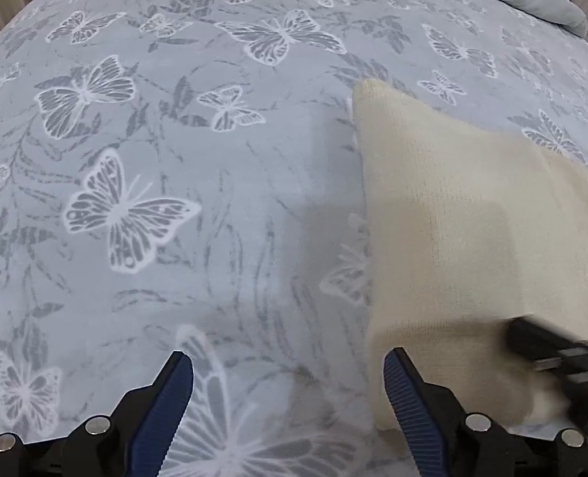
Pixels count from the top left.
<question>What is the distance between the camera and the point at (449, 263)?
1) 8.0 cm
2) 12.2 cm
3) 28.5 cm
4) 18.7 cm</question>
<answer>4</answer>
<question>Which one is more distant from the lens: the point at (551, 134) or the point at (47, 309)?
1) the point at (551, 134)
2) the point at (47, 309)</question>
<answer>1</answer>
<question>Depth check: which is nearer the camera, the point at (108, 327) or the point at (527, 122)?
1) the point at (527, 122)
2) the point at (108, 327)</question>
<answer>2</answer>
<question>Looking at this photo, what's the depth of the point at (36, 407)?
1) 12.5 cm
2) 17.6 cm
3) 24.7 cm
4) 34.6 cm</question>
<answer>2</answer>
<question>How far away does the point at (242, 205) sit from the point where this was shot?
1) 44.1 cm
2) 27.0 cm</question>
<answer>2</answer>
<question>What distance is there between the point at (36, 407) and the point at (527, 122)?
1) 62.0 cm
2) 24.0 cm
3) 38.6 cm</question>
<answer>1</answer>
